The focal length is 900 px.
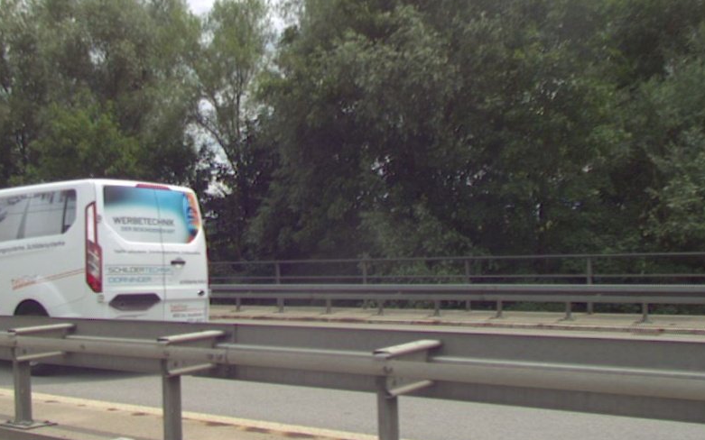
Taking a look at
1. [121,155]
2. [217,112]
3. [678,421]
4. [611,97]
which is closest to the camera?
[678,421]

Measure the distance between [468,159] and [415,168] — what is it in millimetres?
4125

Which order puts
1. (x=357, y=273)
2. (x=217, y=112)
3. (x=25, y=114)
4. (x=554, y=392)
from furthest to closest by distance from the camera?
(x=25, y=114) → (x=217, y=112) → (x=357, y=273) → (x=554, y=392)

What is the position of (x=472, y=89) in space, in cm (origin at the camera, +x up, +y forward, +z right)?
(357, 2661, 329)

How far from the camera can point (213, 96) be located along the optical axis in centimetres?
3243

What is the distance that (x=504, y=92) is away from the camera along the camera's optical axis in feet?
88.4

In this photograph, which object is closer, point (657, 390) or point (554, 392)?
point (657, 390)

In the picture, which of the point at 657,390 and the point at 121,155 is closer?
the point at 657,390

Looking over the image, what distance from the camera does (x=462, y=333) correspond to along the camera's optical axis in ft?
13.8

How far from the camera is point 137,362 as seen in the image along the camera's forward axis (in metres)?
5.11

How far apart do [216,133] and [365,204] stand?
87.3 feet

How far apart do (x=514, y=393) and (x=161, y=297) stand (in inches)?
172

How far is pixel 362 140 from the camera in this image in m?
27.5

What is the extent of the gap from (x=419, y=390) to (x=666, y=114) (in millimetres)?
24805

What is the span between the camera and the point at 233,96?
34.1 m

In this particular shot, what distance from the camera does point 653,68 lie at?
35.1 metres

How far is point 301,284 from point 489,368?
3.15 m

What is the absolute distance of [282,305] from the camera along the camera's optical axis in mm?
7042

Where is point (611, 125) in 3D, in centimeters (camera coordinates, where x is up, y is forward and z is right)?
(273, 2887, 764)

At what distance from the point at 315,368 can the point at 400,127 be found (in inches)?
873

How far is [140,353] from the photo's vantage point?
4.64 m

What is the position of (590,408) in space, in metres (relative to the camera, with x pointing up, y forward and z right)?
(-0.75, 3.80, 0.94)

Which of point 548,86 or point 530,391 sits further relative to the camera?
point 548,86
